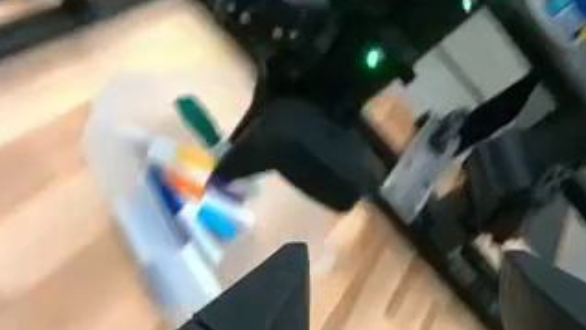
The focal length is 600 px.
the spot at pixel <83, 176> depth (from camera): 44.4cm
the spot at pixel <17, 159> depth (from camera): 42.1cm
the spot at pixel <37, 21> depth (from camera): 46.9cm
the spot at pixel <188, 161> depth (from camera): 49.3cm
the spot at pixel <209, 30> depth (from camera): 59.2cm
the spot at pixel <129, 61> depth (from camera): 51.8cm
